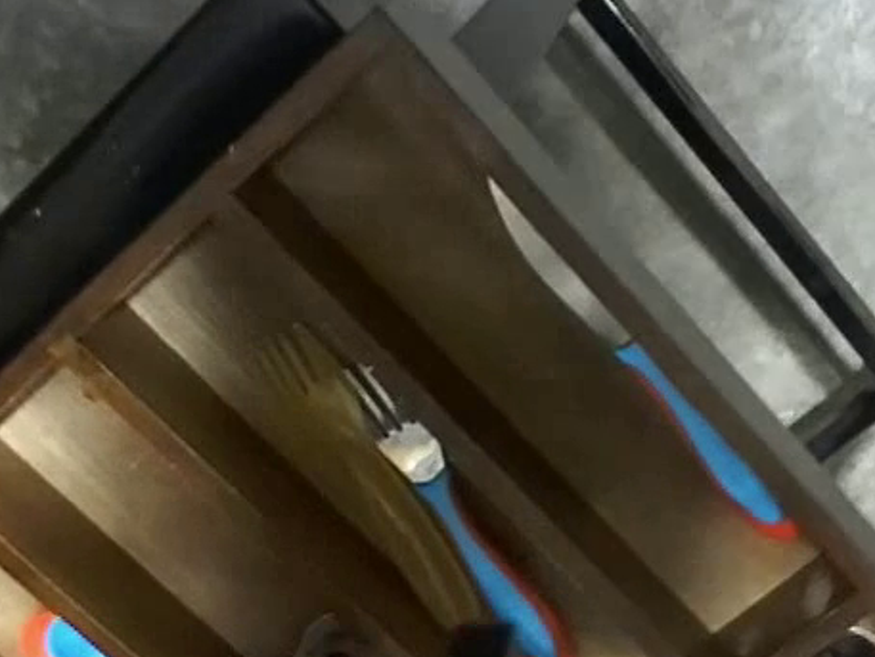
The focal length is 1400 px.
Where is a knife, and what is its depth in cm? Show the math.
Pixel: (718, 460)
Edges: (489, 188), (786, 539)
Apparent size = sqrt((786 - 489)^2 + (539 - 188)^2) = 460 px
Actual size: about 15.5 cm
Distance from the camera = focal length * actual size / apparent size = 1400 * 15.5 / 460 = 47.2 cm
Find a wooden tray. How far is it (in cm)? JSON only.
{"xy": [106, 498], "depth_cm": 49.4}
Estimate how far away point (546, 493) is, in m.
0.485
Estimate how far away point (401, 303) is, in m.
0.462
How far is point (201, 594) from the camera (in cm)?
50.8
